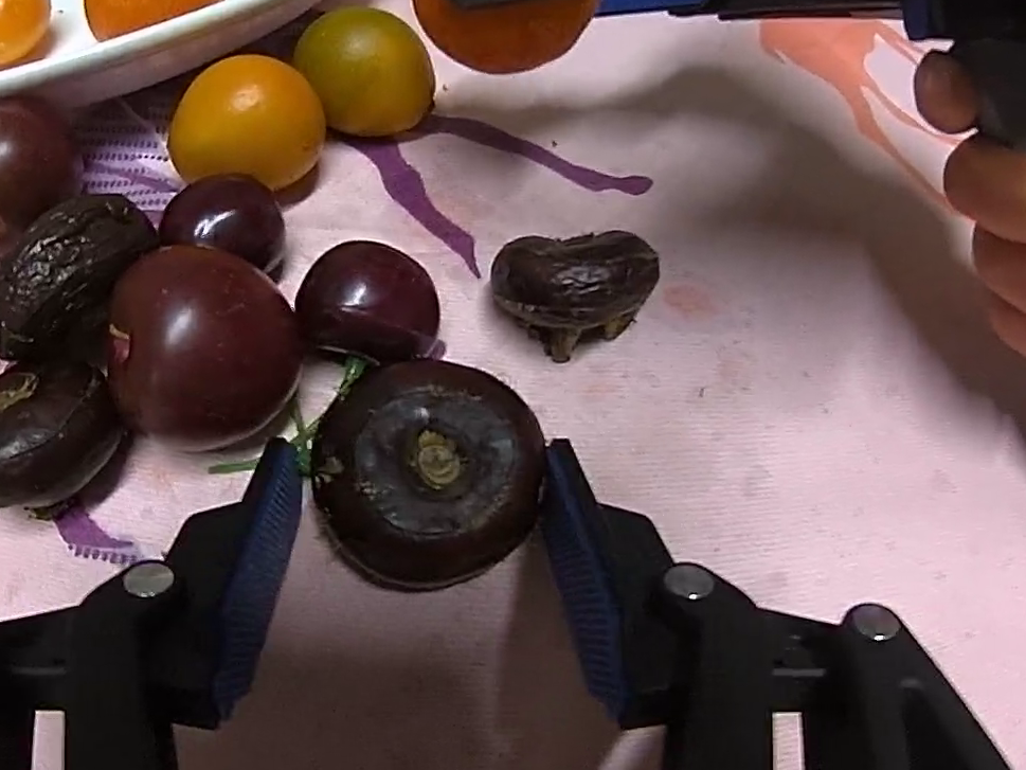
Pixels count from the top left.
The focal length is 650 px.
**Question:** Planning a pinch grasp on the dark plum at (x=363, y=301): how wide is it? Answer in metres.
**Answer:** approx. 0.029 metres

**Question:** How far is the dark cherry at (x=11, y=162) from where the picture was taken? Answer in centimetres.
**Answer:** approx. 13.3 centimetres

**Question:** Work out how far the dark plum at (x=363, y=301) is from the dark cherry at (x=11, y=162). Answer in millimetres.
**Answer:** approx. 94 millimetres

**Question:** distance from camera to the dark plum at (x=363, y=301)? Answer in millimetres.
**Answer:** approx. 126 millimetres

